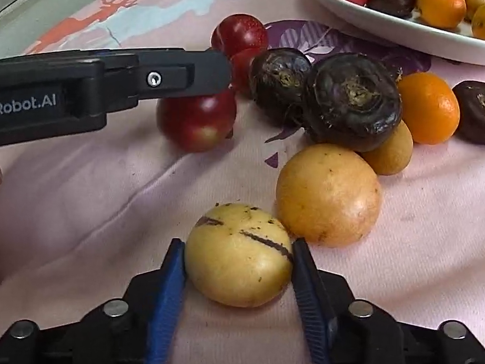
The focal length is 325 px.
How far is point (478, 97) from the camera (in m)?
0.14
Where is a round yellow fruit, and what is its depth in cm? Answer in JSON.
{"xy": [328, 196], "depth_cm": 11.1}
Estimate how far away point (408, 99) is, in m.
0.14
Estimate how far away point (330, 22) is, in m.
0.24
